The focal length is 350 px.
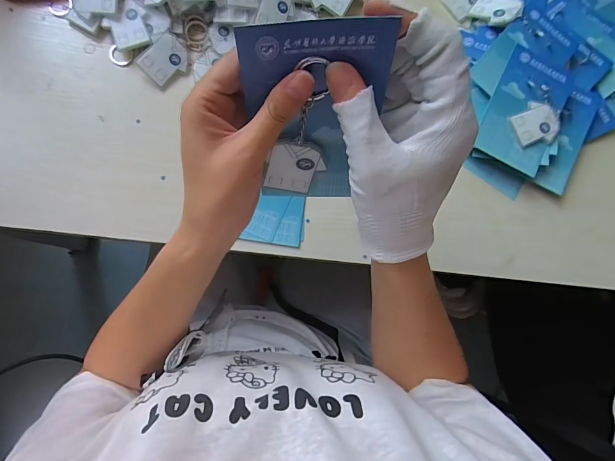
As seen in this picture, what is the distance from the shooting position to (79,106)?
0.36 metres

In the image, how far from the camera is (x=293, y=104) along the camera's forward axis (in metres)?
0.20

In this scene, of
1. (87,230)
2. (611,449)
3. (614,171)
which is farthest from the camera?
(611,449)

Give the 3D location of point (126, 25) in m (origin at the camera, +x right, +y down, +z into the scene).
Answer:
(-0.199, -0.224, 0.367)

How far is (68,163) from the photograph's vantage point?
34.6cm

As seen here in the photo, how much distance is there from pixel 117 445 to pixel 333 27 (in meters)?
0.27

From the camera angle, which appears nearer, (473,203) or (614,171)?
(473,203)

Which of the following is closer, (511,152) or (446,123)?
(446,123)

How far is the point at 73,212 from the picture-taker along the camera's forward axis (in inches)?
13.26

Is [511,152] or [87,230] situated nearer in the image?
[87,230]

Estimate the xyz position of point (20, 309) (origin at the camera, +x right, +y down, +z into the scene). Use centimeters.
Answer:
(-88.9, 24.7, 100.3)

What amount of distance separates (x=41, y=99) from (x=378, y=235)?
0.38 m

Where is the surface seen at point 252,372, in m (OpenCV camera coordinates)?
(-0.045, 0.114, 0.280)

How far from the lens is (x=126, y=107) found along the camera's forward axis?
35.8 cm

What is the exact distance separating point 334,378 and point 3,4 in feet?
1.70

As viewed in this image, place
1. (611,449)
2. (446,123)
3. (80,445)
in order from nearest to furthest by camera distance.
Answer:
1. (446,123)
2. (80,445)
3. (611,449)

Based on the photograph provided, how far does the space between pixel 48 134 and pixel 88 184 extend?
0.234 ft

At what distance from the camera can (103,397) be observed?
0.877 ft

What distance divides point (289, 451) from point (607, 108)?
557mm

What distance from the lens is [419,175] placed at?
197 mm

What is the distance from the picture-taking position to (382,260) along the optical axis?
231mm

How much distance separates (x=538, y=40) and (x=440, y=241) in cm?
26.9

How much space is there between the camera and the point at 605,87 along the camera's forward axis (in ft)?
1.62
